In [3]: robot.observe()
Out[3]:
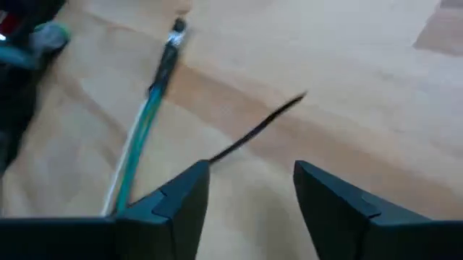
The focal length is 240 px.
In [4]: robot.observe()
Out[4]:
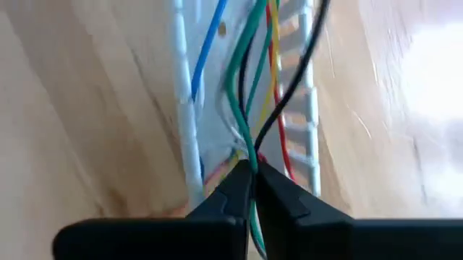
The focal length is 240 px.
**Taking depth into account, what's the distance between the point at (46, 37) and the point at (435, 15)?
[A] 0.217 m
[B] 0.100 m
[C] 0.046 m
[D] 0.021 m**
[A] 0.217 m

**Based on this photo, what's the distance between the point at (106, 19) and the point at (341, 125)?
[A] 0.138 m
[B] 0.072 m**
[A] 0.138 m

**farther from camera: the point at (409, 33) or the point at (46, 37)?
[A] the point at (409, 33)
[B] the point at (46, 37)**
[A] the point at (409, 33)

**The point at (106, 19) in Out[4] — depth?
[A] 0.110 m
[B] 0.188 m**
[A] 0.110 m

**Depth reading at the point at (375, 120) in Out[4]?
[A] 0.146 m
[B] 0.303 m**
[A] 0.146 m

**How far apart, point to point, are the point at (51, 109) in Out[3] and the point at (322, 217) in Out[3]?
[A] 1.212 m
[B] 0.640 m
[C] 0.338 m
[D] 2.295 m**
[C] 0.338 m

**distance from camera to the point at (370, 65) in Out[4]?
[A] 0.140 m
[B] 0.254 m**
[A] 0.140 m

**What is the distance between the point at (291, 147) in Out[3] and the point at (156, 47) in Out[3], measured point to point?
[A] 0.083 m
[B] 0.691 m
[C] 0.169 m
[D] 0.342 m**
[C] 0.169 m

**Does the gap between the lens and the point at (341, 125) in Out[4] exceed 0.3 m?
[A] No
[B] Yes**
[A] No

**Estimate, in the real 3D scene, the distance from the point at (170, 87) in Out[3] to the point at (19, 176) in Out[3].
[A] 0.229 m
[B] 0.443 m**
[A] 0.229 m

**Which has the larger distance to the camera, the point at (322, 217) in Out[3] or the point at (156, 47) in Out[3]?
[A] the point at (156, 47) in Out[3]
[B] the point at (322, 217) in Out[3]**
[A] the point at (156, 47) in Out[3]

